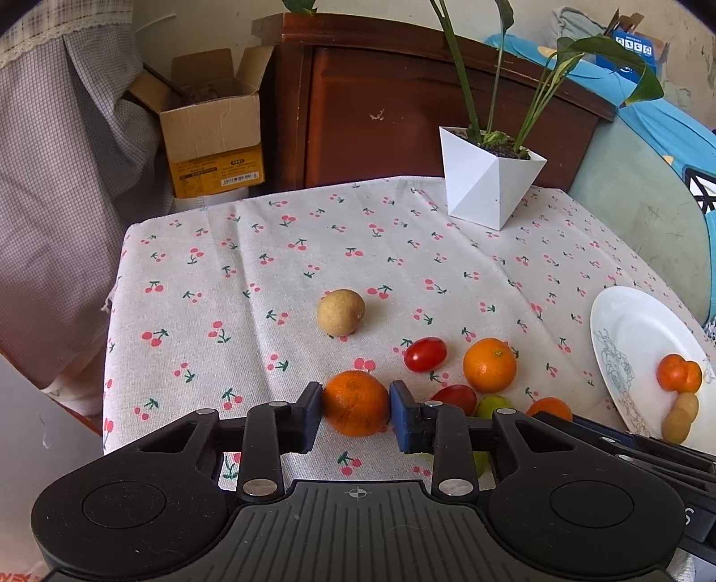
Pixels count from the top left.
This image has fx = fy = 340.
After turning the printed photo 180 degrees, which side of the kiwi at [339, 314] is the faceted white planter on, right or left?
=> Left.
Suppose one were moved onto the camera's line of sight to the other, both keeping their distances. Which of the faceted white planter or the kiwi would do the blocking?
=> The kiwi.
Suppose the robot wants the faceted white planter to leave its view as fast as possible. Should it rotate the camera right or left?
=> Left.
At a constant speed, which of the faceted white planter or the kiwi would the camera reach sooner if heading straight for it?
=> The kiwi.
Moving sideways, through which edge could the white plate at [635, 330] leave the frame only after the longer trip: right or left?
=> Left.
